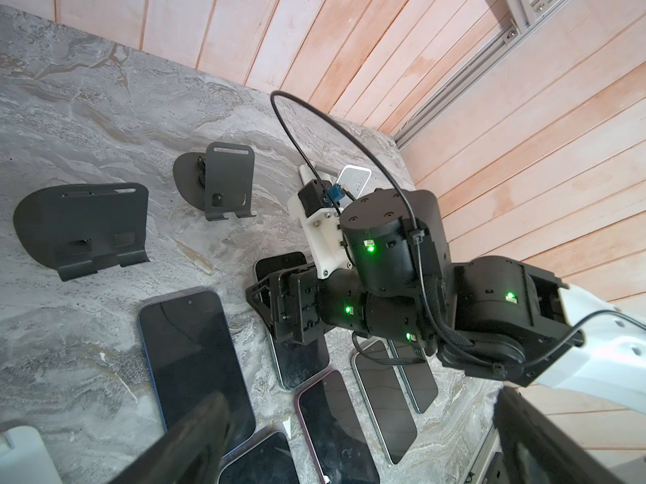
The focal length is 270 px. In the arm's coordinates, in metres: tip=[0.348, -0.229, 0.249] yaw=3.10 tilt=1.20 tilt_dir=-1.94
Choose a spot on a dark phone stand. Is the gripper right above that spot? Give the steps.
Dark phone stand: pixel (78, 226)
Spot straight below the gripper: (187, 438)
Error right in the picture ≈ -0.125 m
Error up in the picture ≈ 0.113 m
Picture right, in the arm's axes = (cos(yaw), sin(yaw)) = (cos(3.10), sin(3.10)) = (-0.999, 0.042)
Picture up, in the arm's axes = (-sin(yaw), cos(yaw)) = (-0.042, -0.999)
Move = error right × picture right + error up × picture up = -0.125 × (-0.999, 0.042) + 0.113 × (-0.042, -0.999) = (0.120, -0.118) m
Goal = tip + move = (0.348, -0.229) + (0.120, -0.118) = (0.468, -0.347) m
Length of the move = √(0.120² + (-0.118)²) = 0.168 m
Lined up (within 0.02 m)? 0.168 ≥ 0.02, so no
